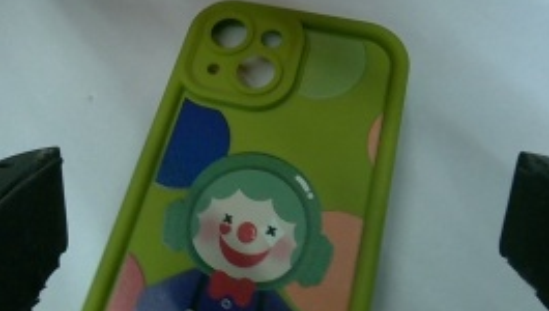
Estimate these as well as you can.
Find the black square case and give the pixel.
No black square case in this image
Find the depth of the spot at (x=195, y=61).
5.9 inches
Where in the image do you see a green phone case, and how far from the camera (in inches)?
(x=266, y=222), 5.2 inches
